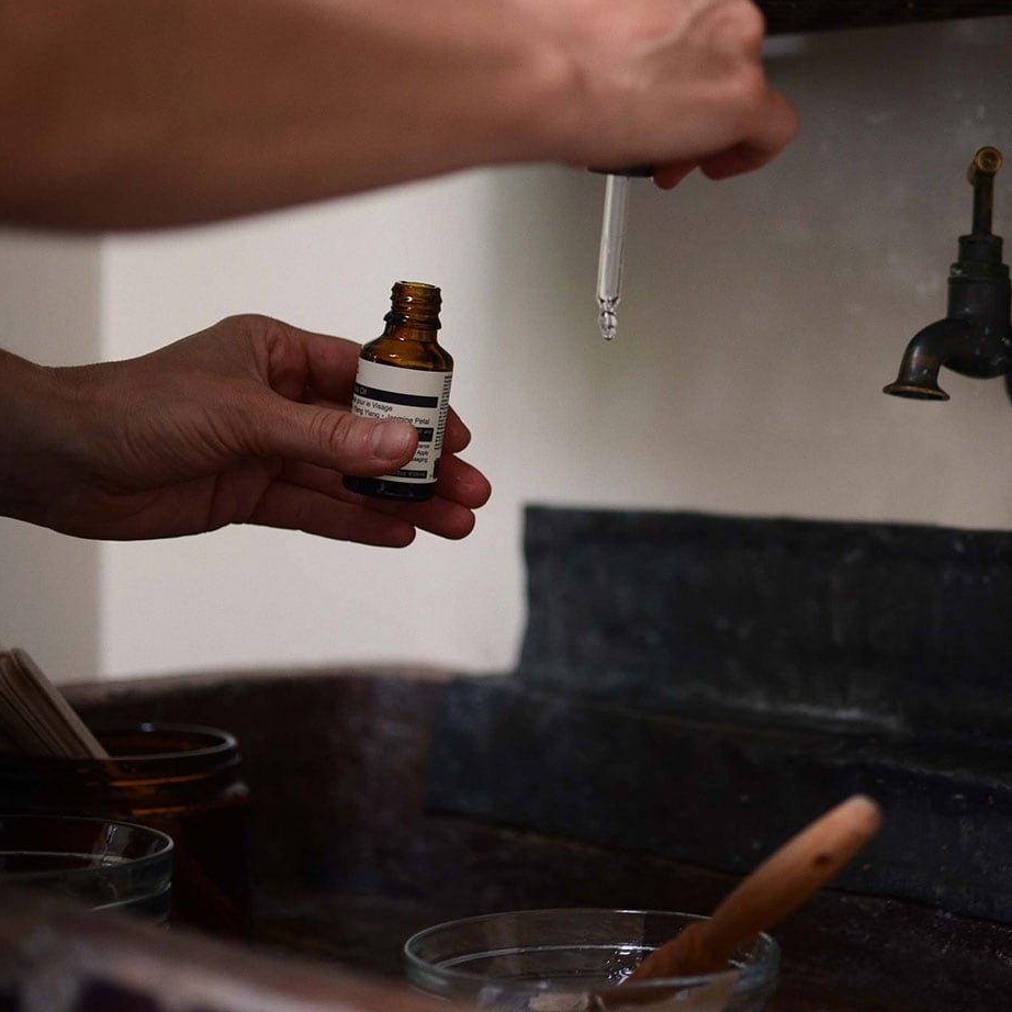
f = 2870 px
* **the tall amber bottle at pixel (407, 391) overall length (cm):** 8.5
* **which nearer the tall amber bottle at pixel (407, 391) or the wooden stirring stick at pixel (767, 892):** wooden stirring stick
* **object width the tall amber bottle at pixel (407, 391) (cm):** 3.9
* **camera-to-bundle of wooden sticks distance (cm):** 117.7
